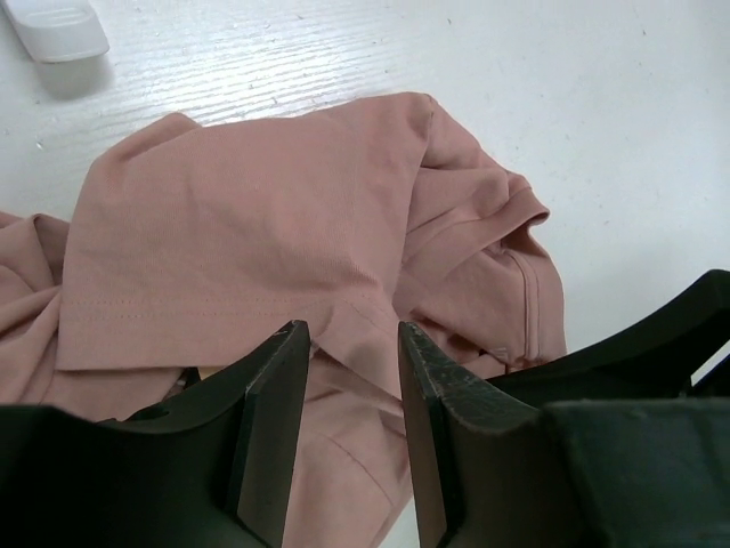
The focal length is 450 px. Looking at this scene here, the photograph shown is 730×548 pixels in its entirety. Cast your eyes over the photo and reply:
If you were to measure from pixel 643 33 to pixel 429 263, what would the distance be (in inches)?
11.35

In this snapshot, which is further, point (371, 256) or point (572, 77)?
point (572, 77)

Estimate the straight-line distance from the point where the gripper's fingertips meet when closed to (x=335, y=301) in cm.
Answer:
3.7

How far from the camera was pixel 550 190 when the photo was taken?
324mm

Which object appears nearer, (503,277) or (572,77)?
(503,277)

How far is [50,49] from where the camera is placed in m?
0.18

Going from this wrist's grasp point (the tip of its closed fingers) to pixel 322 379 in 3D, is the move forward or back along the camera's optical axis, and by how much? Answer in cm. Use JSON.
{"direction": "forward", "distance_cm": 4.1}

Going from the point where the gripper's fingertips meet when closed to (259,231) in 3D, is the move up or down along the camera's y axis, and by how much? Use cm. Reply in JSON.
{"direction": "up", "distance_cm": 3.5}

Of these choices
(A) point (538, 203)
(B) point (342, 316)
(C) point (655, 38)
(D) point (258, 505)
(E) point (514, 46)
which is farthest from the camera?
(C) point (655, 38)

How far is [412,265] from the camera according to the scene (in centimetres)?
26.1

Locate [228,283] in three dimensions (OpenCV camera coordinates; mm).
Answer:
(-54, 1, 174)

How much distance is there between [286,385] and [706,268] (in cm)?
44.6

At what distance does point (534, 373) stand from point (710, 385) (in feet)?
0.21

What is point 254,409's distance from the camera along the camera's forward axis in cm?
8.1

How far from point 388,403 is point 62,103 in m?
0.20

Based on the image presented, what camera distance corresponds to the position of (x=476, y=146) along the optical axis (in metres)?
0.27

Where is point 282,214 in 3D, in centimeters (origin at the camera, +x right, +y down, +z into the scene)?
(-3.4, -2.6, 17.8)

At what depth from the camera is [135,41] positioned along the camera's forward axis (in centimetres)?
21.2

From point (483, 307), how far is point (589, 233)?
132mm

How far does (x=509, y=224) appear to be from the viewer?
0.27 meters

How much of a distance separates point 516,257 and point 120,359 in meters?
0.22

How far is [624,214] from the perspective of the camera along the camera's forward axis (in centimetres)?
35.8

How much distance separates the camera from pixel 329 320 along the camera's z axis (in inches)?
7.17

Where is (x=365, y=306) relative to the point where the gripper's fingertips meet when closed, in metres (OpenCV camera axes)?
(0.005, -0.005, 0.036)

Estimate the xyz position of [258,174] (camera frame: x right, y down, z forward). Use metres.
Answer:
(-0.044, -0.043, 0.180)

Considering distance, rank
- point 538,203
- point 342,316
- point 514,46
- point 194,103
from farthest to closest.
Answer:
1. point 514,46
2. point 538,203
3. point 194,103
4. point 342,316

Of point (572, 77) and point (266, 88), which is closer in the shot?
point (266, 88)
